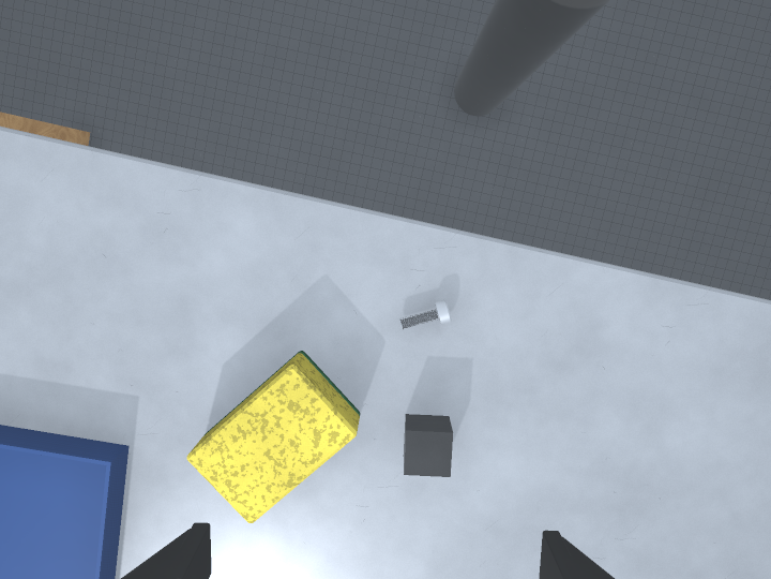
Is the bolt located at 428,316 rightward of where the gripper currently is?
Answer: yes
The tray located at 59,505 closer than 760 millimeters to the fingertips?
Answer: yes
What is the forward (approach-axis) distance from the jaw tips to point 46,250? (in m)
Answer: 0.235 meters in the pointing direction.
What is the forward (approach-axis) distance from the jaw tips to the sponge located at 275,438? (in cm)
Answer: Around 19.0 centimeters forward.
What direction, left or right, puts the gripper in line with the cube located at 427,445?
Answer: That's right.
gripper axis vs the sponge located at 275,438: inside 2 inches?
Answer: no
